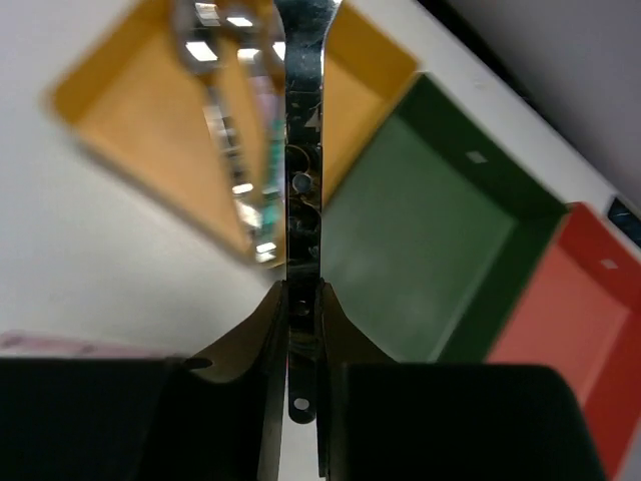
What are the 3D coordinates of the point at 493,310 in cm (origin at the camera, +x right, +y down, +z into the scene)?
(15.5, 5.7, 35.1)

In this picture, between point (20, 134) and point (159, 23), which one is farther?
point (159, 23)

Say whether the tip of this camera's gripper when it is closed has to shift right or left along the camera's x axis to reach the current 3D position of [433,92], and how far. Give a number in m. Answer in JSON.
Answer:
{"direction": "right", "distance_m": 0.098}

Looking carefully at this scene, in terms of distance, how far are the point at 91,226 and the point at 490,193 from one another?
0.36 metres

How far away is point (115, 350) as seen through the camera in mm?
291

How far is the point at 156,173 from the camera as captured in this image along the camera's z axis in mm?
306

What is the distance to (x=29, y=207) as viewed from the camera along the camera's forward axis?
28.2 centimetres

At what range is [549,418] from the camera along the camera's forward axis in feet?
0.10

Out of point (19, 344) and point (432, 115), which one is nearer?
point (19, 344)

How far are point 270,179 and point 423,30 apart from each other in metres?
0.22

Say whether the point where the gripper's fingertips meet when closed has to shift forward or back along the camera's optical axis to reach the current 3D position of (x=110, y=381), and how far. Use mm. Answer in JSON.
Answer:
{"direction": "back", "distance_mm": 116}

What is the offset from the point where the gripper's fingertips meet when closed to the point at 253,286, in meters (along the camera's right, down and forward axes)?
(-0.049, 0.016, 0.177)

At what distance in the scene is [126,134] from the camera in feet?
0.99

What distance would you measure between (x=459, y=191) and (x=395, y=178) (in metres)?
0.07

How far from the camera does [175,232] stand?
0.31 m

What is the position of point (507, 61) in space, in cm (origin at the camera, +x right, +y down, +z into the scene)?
(19.5, -19.3, 40.5)

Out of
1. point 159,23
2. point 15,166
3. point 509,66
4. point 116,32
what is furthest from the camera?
point 509,66

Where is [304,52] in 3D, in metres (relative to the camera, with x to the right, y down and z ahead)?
(-0.004, -0.052, 0.105)

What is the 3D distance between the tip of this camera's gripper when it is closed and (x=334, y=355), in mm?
70

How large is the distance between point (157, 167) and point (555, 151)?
40.3 centimetres

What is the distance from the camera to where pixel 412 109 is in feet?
1.15

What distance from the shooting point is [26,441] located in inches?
1.19

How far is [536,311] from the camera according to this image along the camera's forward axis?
0.41m

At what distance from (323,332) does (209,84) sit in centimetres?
28.2

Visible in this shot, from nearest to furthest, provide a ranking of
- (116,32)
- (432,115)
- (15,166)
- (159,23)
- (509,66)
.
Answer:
(116,32) → (15,166) → (159,23) → (432,115) → (509,66)

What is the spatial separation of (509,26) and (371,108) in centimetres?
15.7

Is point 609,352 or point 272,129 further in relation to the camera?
point 609,352
